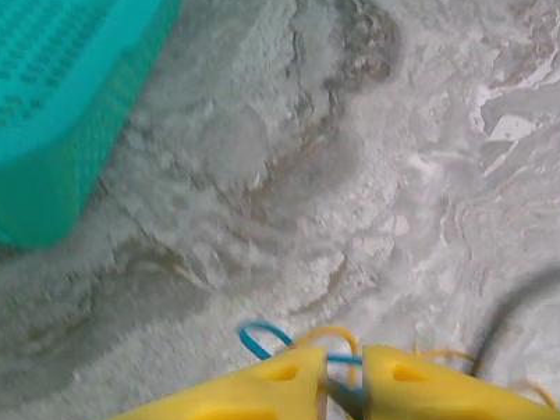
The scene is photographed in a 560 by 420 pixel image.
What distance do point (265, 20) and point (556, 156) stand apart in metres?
0.210

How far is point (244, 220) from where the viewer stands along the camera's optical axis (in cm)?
27.5

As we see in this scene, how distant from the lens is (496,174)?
29.9 centimetres

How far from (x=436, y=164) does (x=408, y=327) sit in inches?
3.99

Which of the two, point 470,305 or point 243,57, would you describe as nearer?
point 470,305

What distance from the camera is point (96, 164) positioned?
0.267 meters

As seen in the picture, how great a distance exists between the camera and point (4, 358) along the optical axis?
0.763ft

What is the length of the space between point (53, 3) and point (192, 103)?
5.07 inches

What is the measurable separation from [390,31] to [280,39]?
0.259 ft

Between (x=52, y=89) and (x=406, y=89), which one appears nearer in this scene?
(x=52, y=89)

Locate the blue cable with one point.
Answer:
(252,345)

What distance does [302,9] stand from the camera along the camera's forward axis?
380 mm

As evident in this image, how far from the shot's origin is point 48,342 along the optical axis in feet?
0.777

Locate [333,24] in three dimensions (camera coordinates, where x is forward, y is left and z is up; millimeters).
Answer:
(372, -37, 130)

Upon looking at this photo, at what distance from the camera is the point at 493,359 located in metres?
0.237

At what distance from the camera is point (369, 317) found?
24.7cm

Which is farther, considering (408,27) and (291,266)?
(408,27)

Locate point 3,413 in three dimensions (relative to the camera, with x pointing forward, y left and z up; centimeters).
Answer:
(22.1, 10.3, -7.6)
